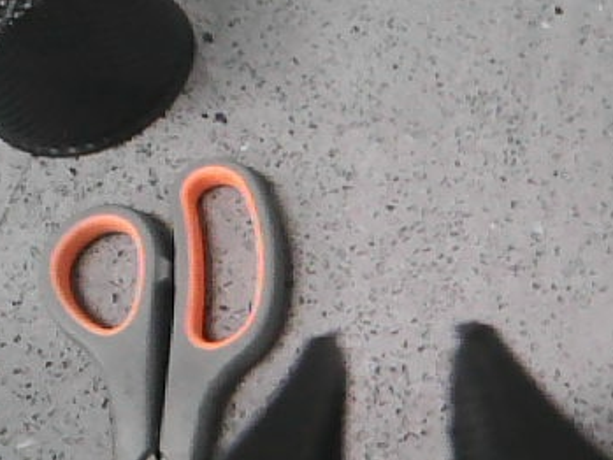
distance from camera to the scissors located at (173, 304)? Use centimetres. around 28 cm
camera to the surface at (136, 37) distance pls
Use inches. around 12 in
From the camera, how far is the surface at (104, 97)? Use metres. around 0.30 m
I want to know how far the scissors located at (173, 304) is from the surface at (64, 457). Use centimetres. around 5 cm
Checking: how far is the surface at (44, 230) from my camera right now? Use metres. around 0.31 m
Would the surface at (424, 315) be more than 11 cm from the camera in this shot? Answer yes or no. yes
